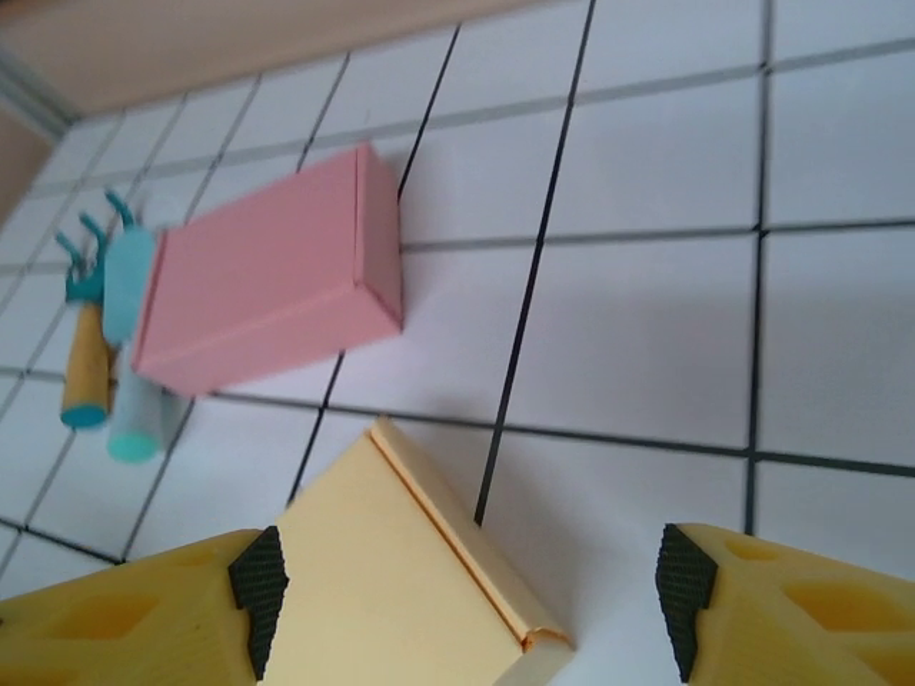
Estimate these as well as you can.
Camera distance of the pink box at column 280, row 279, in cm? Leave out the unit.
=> 29.0
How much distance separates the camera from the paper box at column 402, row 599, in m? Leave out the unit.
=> 0.189
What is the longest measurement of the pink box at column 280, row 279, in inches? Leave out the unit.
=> 6.2
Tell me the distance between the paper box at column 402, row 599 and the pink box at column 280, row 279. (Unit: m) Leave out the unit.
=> 0.173
